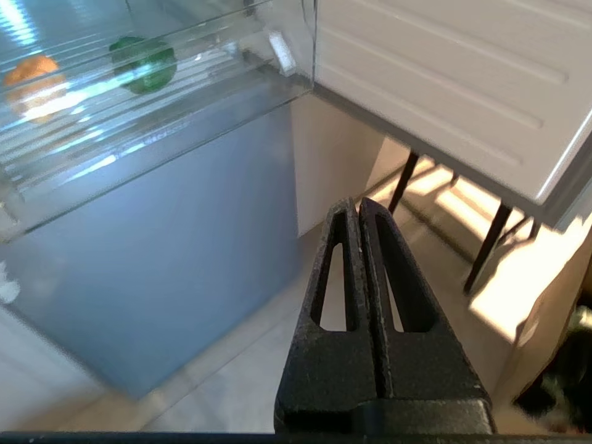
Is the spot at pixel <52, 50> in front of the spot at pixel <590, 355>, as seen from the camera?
Yes
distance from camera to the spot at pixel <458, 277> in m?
1.32 m
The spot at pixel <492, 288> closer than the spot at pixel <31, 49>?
No
